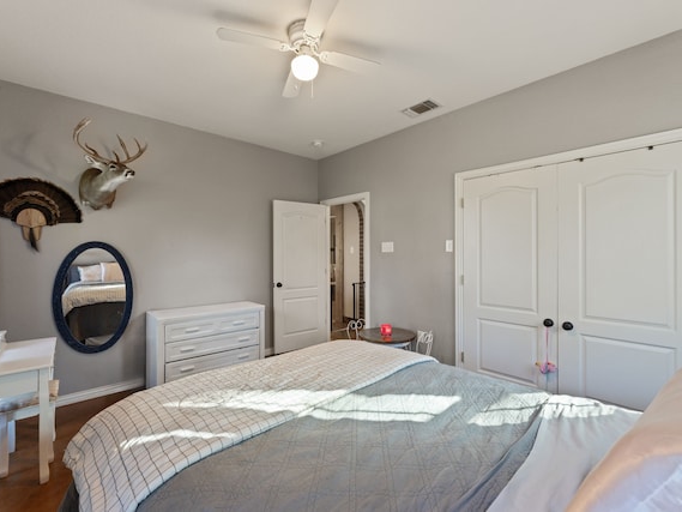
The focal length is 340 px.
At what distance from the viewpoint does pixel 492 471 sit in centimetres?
95

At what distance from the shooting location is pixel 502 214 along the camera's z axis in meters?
2.86

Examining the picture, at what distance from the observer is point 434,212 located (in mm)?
3361

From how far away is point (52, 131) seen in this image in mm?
2807

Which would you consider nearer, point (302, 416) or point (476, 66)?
point (302, 416)

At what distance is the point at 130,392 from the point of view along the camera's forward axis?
320cm

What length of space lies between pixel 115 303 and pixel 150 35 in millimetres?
2276

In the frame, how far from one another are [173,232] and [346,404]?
2820 millimetres

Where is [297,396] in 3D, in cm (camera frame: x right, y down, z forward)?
(-18, 59, 143)

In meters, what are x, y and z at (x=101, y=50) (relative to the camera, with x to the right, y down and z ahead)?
(-1.57, -1.34, 2.21)

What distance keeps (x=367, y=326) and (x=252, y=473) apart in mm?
3087

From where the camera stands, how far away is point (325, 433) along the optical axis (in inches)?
45.9

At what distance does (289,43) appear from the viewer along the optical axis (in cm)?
200

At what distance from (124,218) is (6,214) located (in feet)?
2.60

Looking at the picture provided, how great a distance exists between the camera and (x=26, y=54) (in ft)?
7.39

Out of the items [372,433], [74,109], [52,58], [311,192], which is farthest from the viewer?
[311,192]

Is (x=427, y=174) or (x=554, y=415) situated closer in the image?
(x=554, y=415)

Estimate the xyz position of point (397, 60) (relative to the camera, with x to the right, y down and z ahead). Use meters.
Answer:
(0.39, -1.35, 2.36)

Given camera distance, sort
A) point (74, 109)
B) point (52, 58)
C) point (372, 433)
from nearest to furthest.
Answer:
point (372, 433)
point (52, 58)
point (74, 109)

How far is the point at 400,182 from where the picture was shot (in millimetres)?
3660

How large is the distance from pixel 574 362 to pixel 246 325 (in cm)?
283

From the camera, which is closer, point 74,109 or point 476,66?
point 476,66

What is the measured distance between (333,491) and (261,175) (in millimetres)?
3724
